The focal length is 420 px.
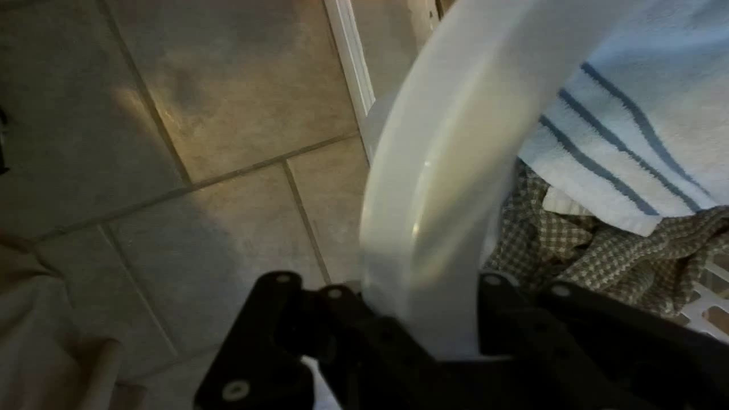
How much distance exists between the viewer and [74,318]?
0.715 metres

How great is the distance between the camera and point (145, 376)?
0.792 metres

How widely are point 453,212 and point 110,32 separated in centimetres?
66.3

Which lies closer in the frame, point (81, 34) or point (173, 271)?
point (81, 34)

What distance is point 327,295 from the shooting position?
4.89 inches

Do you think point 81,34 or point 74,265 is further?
point 74,265

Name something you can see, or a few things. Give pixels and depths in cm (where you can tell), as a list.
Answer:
- white towel (655, 108)
- white laundry basket (418, 188): 9.9 cm

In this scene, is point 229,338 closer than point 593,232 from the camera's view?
Yes

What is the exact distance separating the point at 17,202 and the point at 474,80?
2.535 feet

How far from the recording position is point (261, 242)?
0.753 meters

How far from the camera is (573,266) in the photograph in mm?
359

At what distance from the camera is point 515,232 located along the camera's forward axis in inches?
15.79

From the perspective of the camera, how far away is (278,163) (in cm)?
71.0

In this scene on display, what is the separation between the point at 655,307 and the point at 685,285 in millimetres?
399

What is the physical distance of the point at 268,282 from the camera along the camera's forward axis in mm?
127

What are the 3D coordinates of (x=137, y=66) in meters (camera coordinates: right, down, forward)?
(-0.333, -0.206, 0.609)

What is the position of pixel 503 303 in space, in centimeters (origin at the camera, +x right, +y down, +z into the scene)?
(3.9, 2.7, 11.9)

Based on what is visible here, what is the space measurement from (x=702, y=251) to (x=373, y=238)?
47.0 cm
